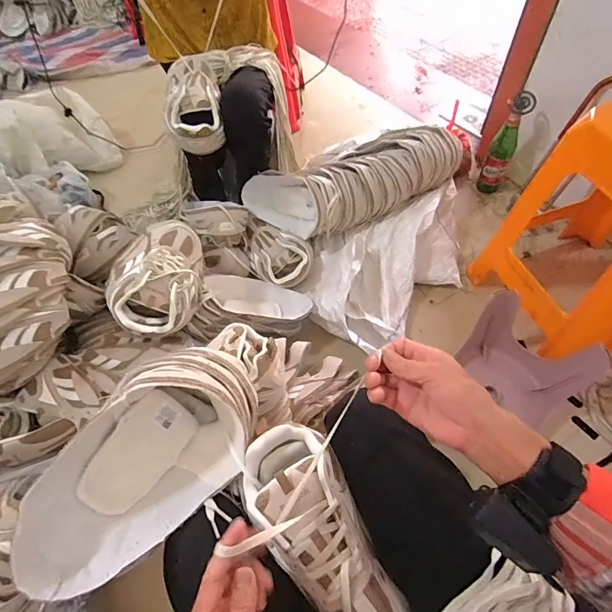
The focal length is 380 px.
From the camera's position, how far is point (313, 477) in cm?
40.6

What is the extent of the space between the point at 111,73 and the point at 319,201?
70.32 inches

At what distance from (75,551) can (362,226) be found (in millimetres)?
935

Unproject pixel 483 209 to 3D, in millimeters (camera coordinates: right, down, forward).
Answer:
(582, -315, 1247)

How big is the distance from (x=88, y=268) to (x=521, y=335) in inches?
43.96

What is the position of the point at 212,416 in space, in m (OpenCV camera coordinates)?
(-0.122, 0.144, 0.497)

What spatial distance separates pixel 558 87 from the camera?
1.029 metres

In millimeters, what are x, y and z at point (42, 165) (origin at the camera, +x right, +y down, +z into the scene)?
(-945, -504, 1365)

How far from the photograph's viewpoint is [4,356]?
66.5cm

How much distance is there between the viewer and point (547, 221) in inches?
47.02

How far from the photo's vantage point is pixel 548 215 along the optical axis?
1179mm

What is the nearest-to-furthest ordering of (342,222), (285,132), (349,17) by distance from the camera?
(342,222)
(285,132)
(349,17)

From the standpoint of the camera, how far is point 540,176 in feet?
2.596

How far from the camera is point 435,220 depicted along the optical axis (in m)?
1.101

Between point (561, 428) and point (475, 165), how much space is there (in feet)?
2.929

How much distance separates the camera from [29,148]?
133.4 cm

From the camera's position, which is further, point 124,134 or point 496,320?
point 124,134

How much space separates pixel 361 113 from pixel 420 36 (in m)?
0.999

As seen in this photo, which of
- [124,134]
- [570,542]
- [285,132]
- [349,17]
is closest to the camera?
[570,542]

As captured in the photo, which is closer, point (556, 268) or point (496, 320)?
point (496, 320)

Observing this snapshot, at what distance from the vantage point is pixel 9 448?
2.209ft

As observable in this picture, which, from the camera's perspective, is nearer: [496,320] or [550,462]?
[550,462]

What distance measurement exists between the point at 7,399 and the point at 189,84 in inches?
30.79
